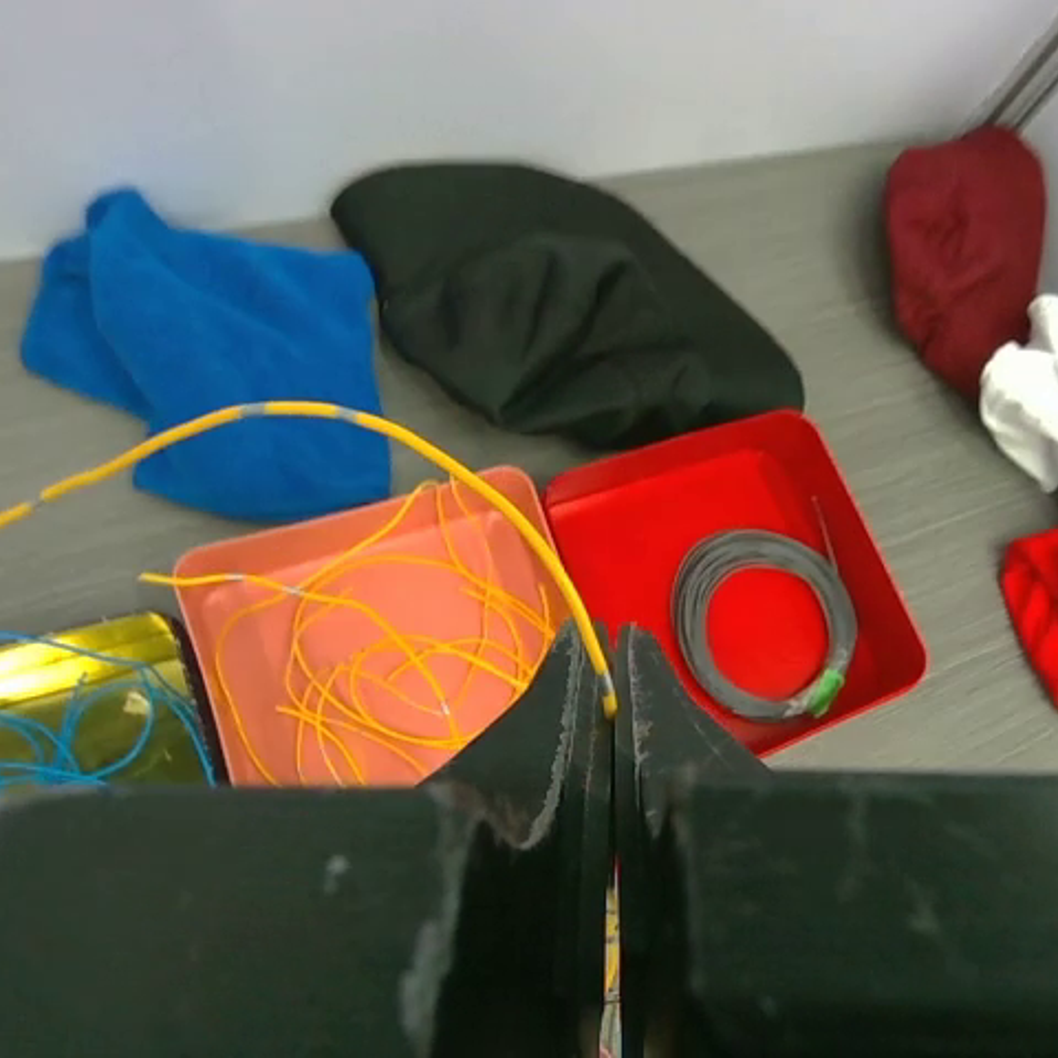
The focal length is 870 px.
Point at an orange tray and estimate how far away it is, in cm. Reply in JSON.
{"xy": [402, 578], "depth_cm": 49.2}
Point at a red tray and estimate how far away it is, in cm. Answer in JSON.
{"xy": [629, 512], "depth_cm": 54.2}
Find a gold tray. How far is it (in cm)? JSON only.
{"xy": [31, 682], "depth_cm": 41.6}
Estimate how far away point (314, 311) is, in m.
0.489
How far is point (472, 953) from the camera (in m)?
0.037
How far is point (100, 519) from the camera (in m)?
0.461
